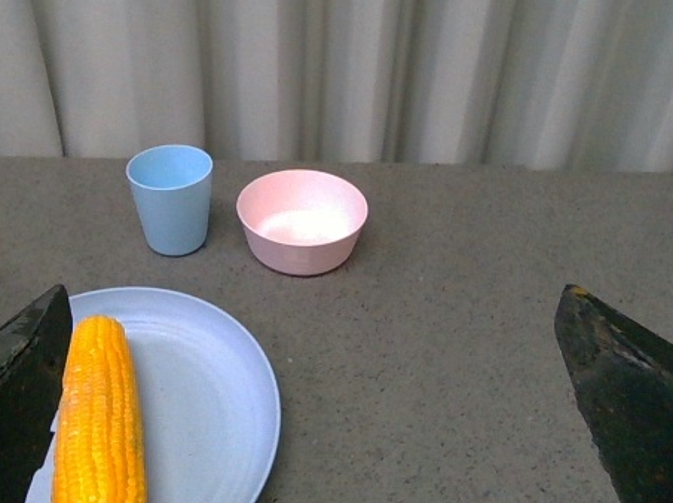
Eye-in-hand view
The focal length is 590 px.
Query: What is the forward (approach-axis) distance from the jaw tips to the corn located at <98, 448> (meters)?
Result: 0.126 meters.
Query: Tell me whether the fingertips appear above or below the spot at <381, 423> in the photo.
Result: Above.
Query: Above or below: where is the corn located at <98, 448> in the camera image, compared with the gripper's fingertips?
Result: Below.
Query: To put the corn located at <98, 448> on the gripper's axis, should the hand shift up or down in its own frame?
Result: Down.
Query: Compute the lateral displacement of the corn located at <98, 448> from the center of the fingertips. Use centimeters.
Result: 9.3 centimeters to the left.
